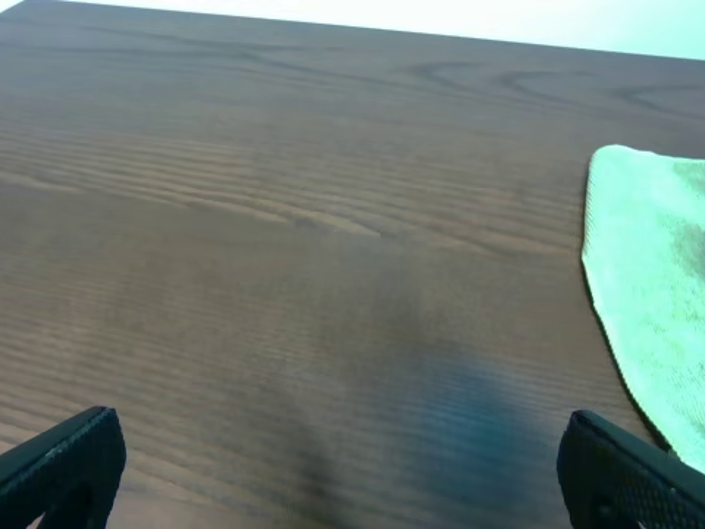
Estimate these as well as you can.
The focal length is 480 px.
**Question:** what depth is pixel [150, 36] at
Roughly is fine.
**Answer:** ~53 centimetres

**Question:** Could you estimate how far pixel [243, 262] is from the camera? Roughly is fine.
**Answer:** ~30 centimetres

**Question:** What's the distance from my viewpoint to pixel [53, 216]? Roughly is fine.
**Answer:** ~32 centimetres

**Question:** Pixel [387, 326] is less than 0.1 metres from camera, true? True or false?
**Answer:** false

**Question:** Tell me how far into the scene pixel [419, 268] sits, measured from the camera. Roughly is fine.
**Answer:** ~30 centimetres

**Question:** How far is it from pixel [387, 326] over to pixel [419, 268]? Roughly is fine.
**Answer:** ~5 centimetres

